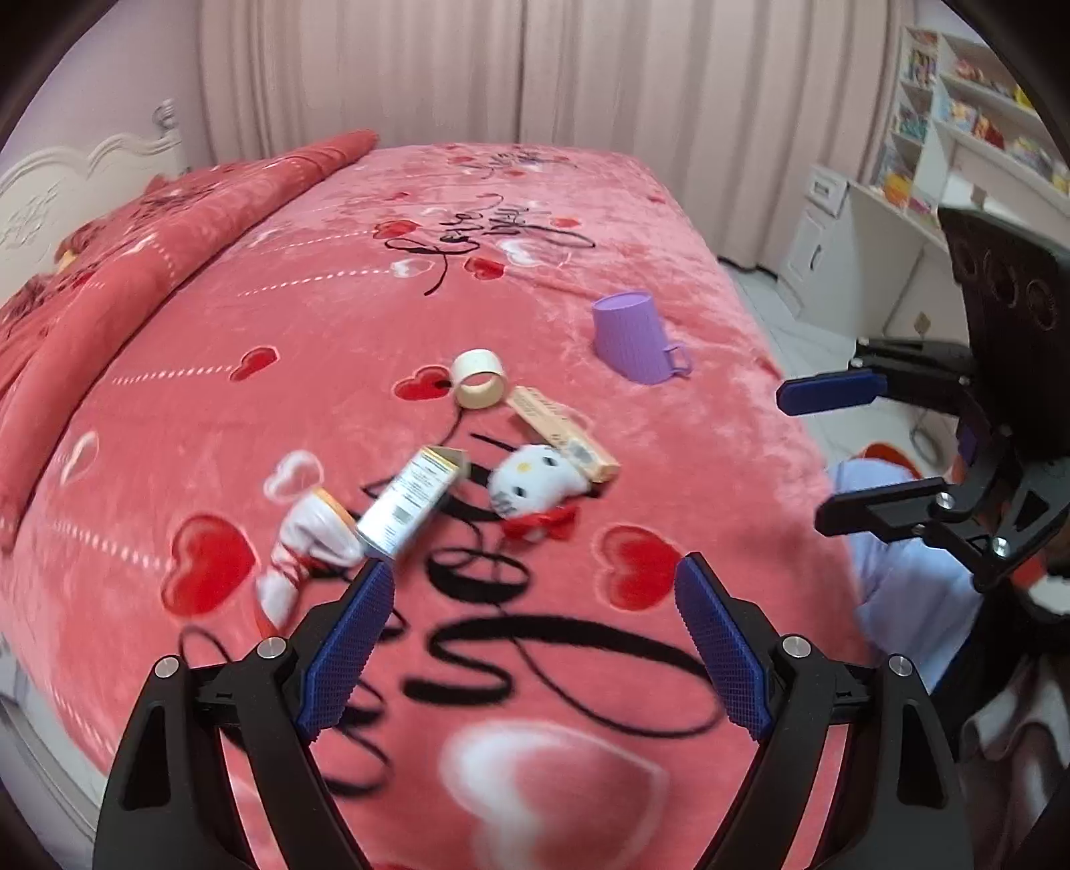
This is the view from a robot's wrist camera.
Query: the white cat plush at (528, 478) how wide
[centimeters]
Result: 5.9 cm.
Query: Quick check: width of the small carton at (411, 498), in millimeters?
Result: 29 mm.
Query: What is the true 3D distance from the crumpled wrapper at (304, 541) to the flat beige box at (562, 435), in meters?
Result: 0.177 m.
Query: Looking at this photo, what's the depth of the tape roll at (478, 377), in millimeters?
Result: 311 mm.
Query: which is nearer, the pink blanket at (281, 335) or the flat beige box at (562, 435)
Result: The flat beige box.
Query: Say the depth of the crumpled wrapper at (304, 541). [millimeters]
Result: 214 mm.
